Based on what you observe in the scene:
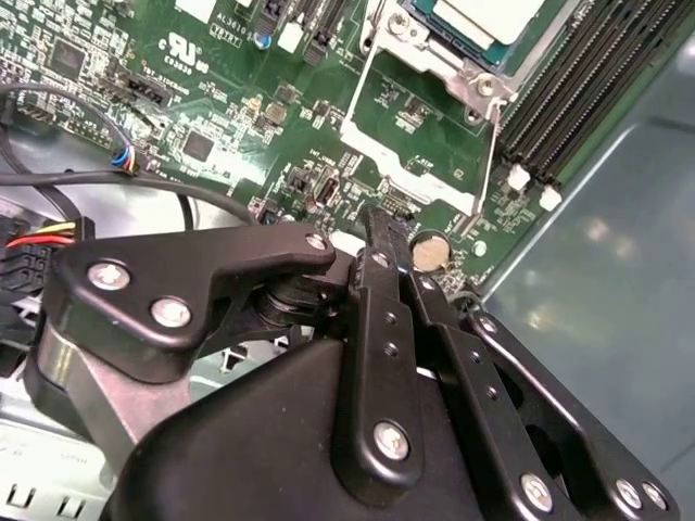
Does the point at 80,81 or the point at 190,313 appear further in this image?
the point at 80,81

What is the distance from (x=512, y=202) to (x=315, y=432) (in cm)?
18.4

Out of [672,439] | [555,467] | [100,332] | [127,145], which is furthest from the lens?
[127,145]

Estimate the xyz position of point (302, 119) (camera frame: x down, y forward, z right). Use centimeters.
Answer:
(-6.1, 19.0, -1.9)

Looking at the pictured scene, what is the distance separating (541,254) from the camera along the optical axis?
0.214 m

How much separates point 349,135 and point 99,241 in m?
0.092

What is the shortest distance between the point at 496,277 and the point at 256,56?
6.36 inches

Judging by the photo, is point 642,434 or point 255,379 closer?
point 255,379

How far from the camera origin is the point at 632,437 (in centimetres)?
13.9

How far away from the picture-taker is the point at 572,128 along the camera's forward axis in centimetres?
19.9

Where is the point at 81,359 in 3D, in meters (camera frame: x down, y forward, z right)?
(0.016, 0.065, -0.040)

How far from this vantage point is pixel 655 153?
17.9cm

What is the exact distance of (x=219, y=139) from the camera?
19.1 centimetres

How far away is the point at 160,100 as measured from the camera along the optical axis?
18.0 cm

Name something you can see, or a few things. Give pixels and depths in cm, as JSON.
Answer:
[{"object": "cpu cover", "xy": [405, 179], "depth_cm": 15.0}]

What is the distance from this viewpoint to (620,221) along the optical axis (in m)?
0.180

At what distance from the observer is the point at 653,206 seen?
170mm

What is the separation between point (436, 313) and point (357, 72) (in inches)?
4.60
